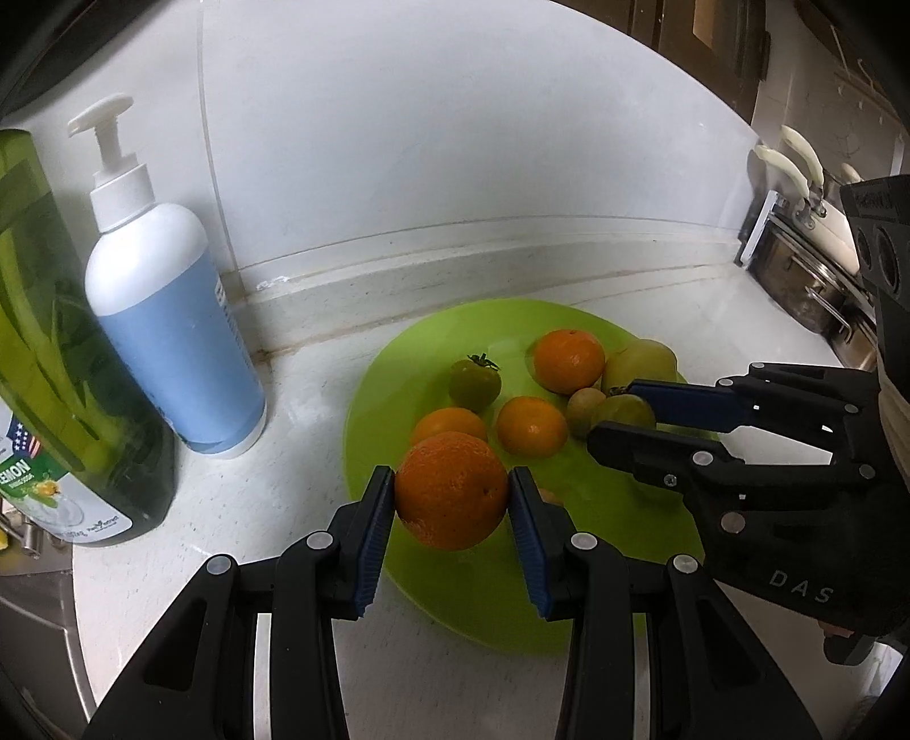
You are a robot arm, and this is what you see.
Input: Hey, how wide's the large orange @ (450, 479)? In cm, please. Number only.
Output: 3.6
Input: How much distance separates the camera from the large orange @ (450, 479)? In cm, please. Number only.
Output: 10.2
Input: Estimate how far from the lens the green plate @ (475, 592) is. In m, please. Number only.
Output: 0.124
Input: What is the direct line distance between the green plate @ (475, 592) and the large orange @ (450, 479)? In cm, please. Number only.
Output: 6.0
